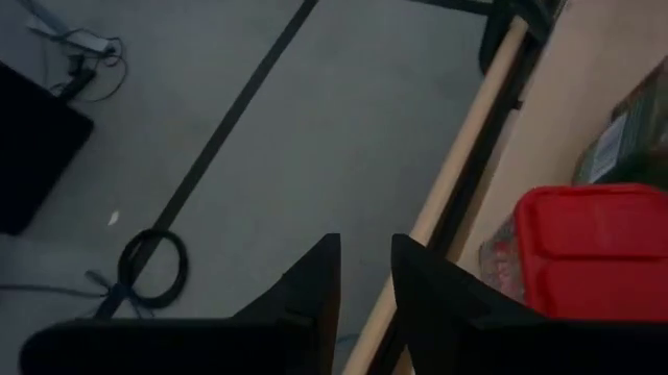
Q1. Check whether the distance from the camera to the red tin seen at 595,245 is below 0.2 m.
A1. yes

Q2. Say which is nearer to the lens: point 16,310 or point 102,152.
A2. point 16,310

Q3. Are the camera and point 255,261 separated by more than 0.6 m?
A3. yes

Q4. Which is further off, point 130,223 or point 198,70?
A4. point 198,70

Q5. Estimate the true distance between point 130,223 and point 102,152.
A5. around 0.44 m

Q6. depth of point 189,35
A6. around 1.75 m

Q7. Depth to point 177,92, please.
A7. around 1.61 m

